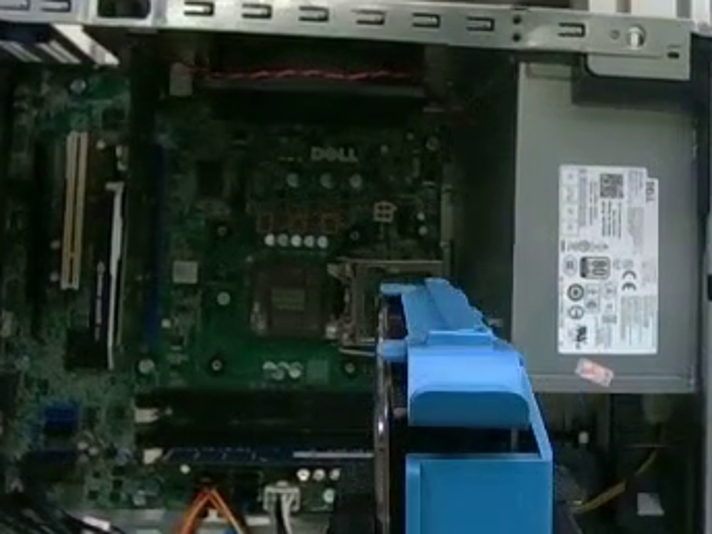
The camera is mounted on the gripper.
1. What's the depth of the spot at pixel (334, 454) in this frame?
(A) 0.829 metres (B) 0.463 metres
(B)
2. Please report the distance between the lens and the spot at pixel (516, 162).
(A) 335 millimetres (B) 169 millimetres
(A)
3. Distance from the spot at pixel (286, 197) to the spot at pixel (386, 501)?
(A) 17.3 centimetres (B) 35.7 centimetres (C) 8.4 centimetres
(B)
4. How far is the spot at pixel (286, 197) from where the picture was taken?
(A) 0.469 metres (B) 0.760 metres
(A)
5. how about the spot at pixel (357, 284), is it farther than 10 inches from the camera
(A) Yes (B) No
(A)
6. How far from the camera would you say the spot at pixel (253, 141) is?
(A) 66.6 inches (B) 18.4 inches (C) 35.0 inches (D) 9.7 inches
(B)
